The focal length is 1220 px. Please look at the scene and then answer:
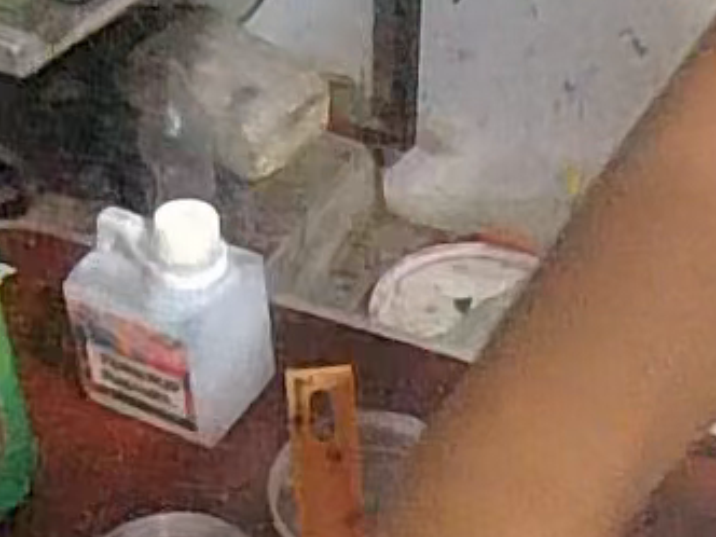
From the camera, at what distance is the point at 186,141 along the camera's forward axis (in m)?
1.618

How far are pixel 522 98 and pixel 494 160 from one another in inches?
4.85

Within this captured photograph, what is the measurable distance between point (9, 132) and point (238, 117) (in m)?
0.313

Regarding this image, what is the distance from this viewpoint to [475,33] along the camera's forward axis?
1.685m

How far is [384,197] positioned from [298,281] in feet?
0.633

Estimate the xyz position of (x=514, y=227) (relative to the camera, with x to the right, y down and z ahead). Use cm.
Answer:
(23.8, -6.3, 186.5)

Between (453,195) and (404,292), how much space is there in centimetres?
18.1

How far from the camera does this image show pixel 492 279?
6.093ft

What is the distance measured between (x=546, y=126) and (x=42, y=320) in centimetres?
110.2

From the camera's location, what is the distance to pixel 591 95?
169.9 cm

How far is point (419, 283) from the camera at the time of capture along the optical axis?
1.816 metres

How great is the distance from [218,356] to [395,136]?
4.036 feet

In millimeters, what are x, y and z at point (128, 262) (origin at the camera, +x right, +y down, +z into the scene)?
(-122, -4, 646)

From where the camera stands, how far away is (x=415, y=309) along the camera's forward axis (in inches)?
70.37

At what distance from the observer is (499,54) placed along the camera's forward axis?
167.2 centimetres

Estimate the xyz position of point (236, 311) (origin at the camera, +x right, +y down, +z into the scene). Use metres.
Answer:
(-0.064, 0.022, 0.636)

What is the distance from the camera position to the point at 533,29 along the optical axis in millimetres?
1633

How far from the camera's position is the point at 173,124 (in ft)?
5.156
